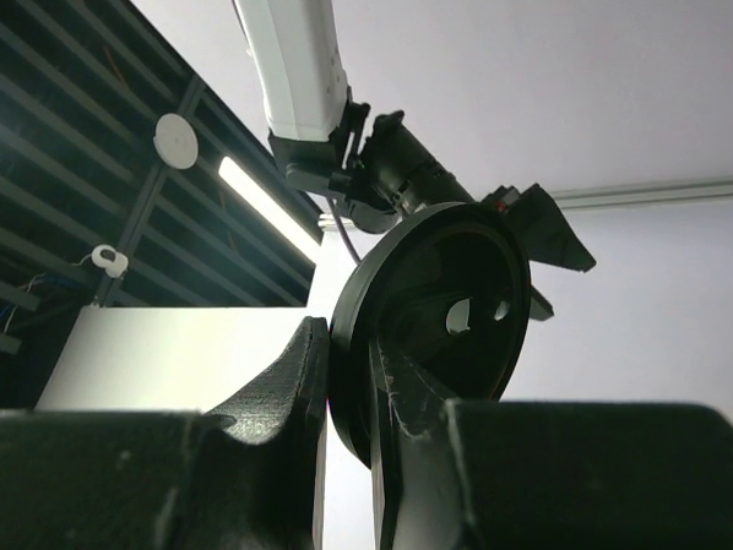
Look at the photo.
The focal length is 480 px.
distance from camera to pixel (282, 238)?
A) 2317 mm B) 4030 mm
A
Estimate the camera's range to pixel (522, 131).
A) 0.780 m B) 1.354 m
A
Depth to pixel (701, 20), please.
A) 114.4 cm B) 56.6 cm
B
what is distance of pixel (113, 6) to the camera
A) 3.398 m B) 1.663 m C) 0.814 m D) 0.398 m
B
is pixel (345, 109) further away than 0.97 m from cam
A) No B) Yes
A
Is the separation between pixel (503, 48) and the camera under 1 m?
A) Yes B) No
A
